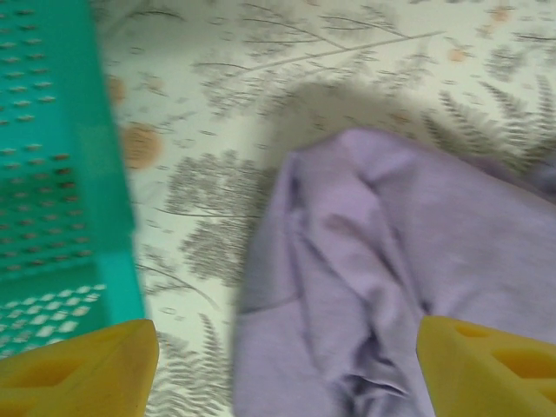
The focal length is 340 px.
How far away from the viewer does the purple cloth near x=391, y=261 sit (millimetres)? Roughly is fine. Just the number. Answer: 196
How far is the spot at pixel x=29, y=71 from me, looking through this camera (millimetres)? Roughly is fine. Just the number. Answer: 208
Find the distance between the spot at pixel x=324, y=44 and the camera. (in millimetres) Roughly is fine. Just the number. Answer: 224
